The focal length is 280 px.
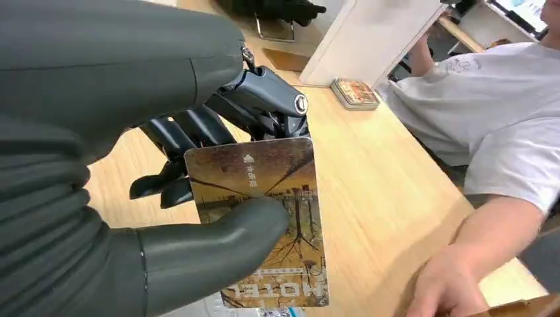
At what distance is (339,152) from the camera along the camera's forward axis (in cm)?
37.9

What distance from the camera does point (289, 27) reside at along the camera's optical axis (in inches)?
21.81

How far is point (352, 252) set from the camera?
0.935ft

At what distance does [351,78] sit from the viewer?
484 millimetres

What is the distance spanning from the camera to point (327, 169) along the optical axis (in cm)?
34.7

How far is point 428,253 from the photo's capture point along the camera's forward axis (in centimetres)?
34.0

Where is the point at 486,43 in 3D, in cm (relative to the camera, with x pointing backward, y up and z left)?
(-187.7, 78.1, -135.5)

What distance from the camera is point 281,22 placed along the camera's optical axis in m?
0.56

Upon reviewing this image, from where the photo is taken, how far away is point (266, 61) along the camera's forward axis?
1.429ft

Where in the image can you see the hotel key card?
(302, 221)

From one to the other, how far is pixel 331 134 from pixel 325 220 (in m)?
0.14

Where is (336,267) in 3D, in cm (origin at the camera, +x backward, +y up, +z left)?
(-26.5, -10.1, -4.9)
